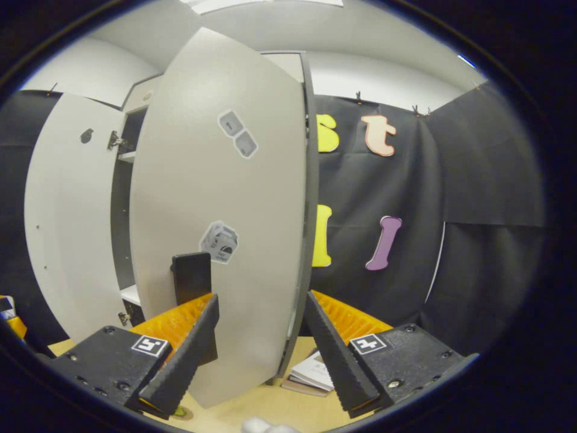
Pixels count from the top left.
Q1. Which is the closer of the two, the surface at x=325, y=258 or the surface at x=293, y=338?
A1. The surface at x=293, y=338 is nearer.

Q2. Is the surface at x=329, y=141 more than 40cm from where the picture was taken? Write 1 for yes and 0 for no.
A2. 1

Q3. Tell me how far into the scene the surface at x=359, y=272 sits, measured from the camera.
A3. Close to 84cm.

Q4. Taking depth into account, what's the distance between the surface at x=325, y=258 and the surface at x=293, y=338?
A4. The distance is about 54cm.

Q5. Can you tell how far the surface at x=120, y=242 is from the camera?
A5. That's 38cm.

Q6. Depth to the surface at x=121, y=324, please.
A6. It's about 32cm away.

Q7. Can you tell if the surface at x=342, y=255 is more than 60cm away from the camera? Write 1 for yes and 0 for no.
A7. 1

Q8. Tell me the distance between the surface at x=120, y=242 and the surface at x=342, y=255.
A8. My estimate is 85cm.

